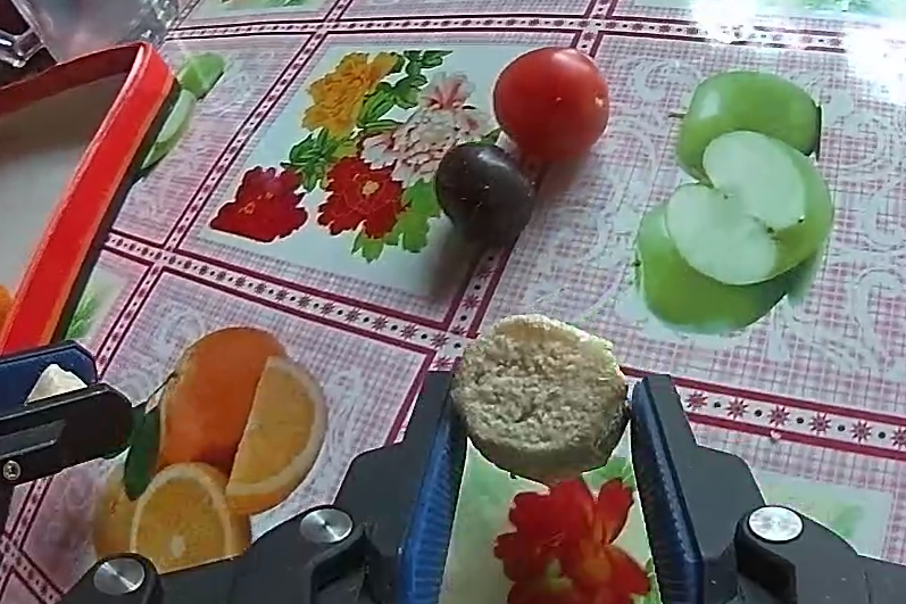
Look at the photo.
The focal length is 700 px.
the red tomato - width: 3 cm
the dark fruit at pixel (x=483, y=191) span across: 3 cm
the dark fruit at pixel (x=483, y=191) range from camera: 18 cm
